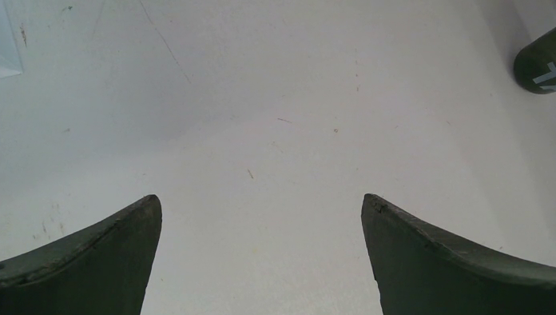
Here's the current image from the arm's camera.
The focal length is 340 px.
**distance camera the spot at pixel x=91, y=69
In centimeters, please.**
Around 32.2 centimeters.

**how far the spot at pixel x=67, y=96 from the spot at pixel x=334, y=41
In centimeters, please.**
Best guess: 28.3 centimeters.

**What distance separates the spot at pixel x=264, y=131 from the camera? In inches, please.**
14.0 inches.

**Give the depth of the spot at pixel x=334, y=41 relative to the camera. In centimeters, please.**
I'd estimate 39.3 centimeters.

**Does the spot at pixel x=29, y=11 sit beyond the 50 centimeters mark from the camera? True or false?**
false

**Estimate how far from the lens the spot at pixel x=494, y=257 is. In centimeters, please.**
8.3 centimeters, roughly.

